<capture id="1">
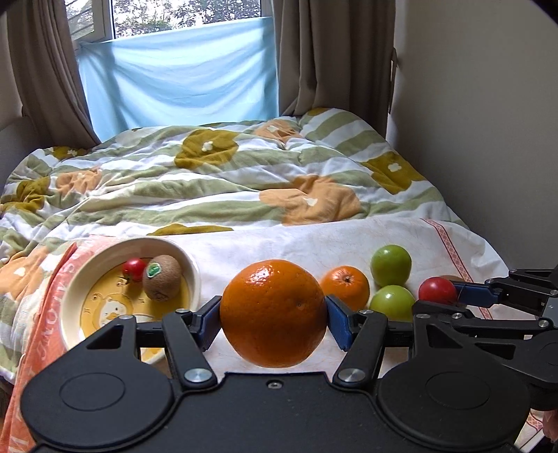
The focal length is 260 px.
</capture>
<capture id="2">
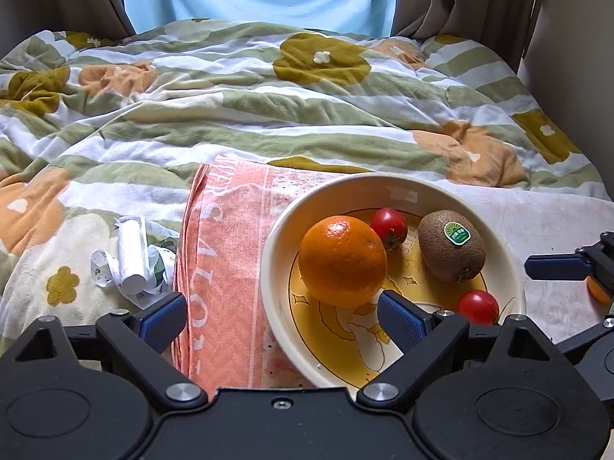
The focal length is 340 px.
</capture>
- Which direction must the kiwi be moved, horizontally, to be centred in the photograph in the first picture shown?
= right
